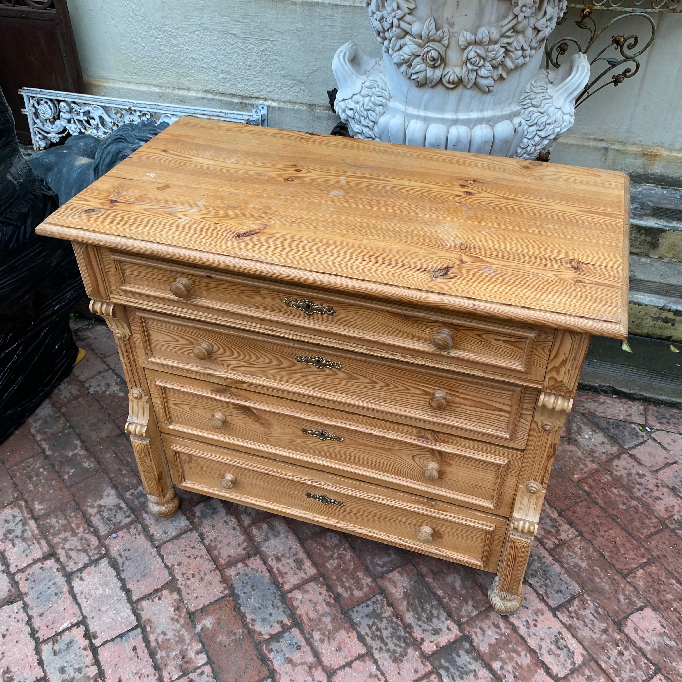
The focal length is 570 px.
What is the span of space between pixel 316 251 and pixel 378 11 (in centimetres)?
121

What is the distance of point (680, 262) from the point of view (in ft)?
9.48

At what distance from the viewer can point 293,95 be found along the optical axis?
10.9 ft

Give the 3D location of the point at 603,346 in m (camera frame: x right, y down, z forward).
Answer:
(1.34, 0.03, 2.89)

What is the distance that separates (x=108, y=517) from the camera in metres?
2.23

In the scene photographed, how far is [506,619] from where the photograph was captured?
1.93 metres

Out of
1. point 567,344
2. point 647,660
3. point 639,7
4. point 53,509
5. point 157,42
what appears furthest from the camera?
point 157,42

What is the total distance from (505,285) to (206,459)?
1.25 m

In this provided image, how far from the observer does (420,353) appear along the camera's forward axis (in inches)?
56.7

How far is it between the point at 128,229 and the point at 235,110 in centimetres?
228

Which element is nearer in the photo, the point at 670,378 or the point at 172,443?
the point at 172,443

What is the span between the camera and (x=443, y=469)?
1692 millimetres

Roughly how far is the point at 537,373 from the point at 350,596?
1113mm

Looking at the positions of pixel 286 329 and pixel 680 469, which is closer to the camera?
pixel 286 329

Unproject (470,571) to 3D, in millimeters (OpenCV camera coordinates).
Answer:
(474, 844, 2074)

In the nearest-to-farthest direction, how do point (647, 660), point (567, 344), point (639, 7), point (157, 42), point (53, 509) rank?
point (567, 344) → point (647, 660) → point (53, 509) → point (639, 7) → point (157, 42)

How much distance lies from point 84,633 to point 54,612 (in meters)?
0.14

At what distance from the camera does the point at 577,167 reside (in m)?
1.74

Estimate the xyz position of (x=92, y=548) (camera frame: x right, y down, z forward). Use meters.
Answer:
(-0.93, 0.77, 2.12)

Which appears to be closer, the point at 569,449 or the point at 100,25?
the point at 569,449

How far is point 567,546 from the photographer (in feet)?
7.04

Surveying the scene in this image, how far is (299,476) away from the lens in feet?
6.31

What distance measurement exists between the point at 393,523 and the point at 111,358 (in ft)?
5.84
